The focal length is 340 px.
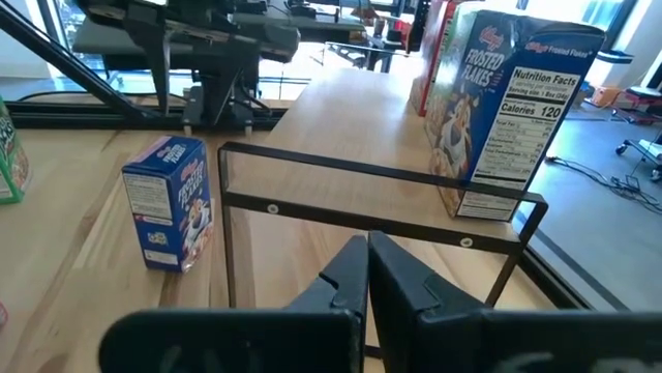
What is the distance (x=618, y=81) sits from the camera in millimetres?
3970

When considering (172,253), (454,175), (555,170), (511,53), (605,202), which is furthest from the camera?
(555,170)

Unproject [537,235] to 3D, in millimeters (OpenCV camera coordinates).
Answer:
(1146, 273, 1915)

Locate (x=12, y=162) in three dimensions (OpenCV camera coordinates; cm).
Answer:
(-38.5, -3.1, 39.6)

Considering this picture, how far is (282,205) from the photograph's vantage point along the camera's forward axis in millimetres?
222

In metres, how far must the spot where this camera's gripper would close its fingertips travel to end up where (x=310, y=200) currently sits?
0.12

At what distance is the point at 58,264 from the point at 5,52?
3.22 m

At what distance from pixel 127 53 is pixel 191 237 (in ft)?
2.33

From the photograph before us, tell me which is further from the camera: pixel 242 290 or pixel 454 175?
pixel 242 290

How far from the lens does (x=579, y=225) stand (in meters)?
2.04

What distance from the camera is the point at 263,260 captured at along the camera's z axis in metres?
0.37

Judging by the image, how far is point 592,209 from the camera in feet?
7.27

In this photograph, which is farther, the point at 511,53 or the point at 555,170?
the point at 555,170

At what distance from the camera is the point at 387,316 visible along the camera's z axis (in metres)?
0.08

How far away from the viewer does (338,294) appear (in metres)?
0.06

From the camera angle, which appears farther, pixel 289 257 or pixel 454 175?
pixel 289 257

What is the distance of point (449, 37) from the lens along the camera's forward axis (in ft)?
1.03

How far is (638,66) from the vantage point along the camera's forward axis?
3.89 m

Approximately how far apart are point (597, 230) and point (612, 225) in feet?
0.53

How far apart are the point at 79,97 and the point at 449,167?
718 millimetres

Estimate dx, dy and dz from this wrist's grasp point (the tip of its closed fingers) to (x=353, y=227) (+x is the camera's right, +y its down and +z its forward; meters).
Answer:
(0.000, 0.008, 0.114)

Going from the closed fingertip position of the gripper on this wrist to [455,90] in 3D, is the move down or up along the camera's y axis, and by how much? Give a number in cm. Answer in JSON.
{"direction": "up", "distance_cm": 8.8}

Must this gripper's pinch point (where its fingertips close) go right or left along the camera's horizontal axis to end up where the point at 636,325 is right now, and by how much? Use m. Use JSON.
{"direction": "right", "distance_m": 0.021}

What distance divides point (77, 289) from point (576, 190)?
9.514ft

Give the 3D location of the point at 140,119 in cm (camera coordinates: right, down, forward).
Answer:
(-34.6, -12.0, 58.7)

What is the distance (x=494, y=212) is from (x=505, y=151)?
45 millimetres

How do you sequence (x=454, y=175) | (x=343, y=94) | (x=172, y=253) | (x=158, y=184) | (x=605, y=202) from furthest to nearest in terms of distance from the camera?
(x=605, y=202)
(x=343, y=94)
(x=172, y=253)
(x=158, y=184)
(x=454, y=175)
